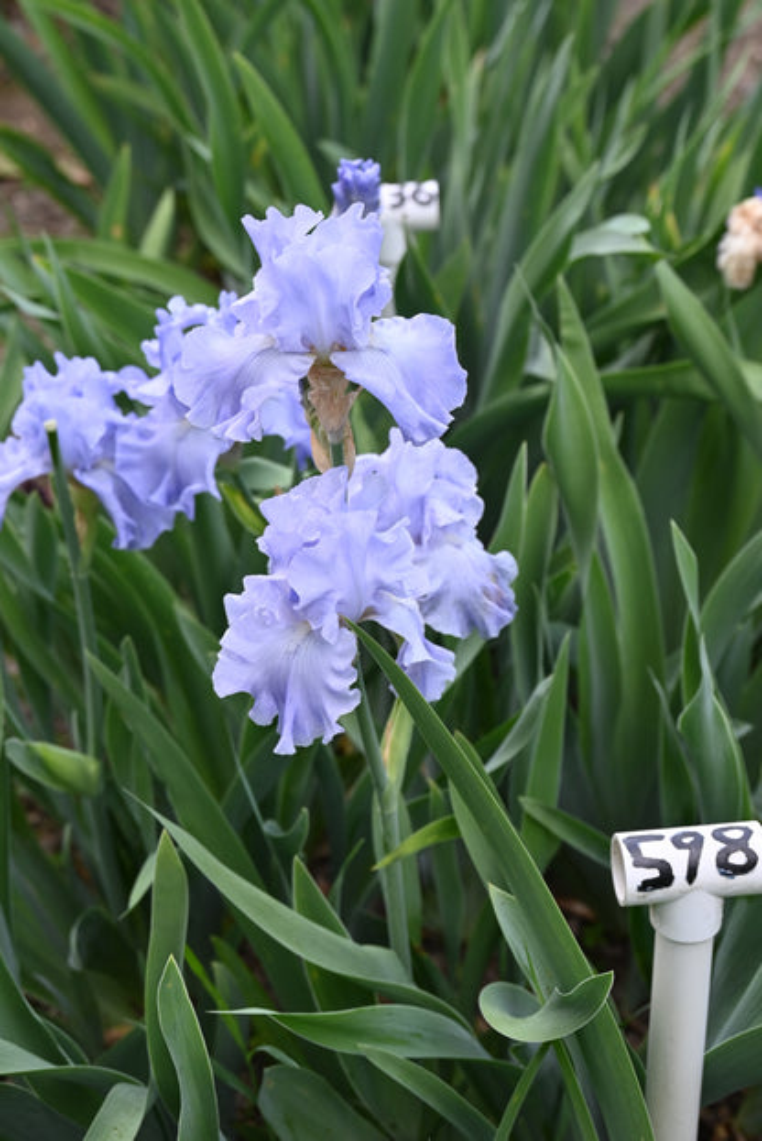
1. How do the iris stem near (88, 682) and the ruffled iris petal near (284, 665) compare, which is closer to the camera?
The ruffled iris petal.
2. Give me the depth of the blade of foliage near (160, 958). Report lengths in cm.
135 cm.
3. What's the depth to the flower cluster near (361, 577) (cm)?
119 cm.
4. From this vantage point, how far off is the point at (594, 773) (cm)?
169 cm.
5. How far back is the point at (222, 577) relative to the point at (116, 480), as seen by the camera (cm)?
23 cm.
